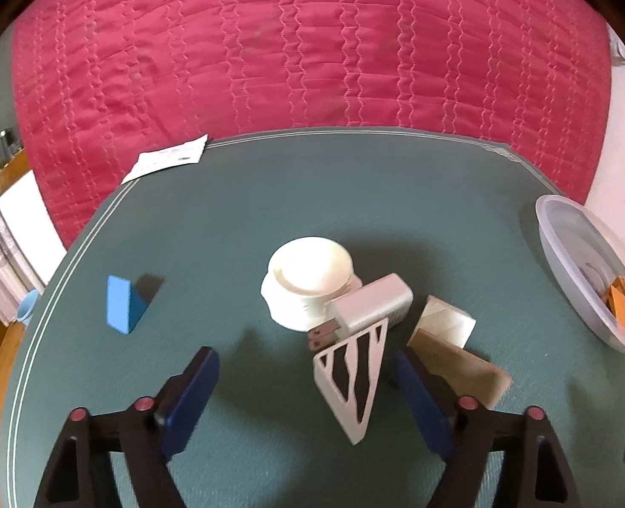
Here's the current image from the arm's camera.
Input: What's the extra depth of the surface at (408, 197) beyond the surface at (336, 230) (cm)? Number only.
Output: 3.7
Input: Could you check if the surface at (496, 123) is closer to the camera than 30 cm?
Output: No
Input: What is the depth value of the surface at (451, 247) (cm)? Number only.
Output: 19.5
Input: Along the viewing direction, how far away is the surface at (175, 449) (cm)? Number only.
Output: 5.4
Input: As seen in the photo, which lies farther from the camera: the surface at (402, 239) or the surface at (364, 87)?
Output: surface at (364, 87)
